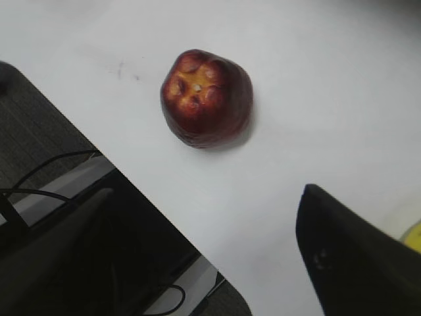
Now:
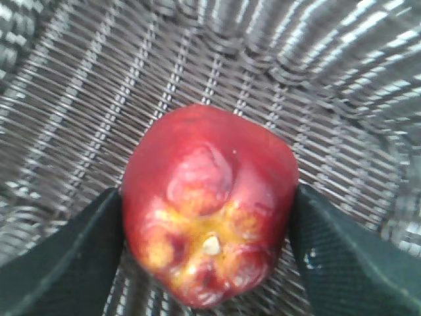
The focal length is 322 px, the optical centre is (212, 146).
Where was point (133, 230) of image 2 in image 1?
moved
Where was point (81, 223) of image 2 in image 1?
on the gripper
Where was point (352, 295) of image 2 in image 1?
on the gripper
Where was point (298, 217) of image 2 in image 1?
on the gripper
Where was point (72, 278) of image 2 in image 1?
on the gripper
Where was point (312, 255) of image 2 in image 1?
on the gripper
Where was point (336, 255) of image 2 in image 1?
on the gripper
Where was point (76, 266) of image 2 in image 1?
on the gripper
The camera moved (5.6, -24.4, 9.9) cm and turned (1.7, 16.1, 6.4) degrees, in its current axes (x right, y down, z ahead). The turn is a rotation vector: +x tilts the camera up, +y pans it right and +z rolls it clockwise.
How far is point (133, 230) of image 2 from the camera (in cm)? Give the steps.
Match in image 1: it moved, so can't triangulate
Depth by eye: about 9.8 cm
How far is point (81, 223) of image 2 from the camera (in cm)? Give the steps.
Match in image 1: it moves with the camera, so can't triangulate
Depth by eye: about 9.3 cm
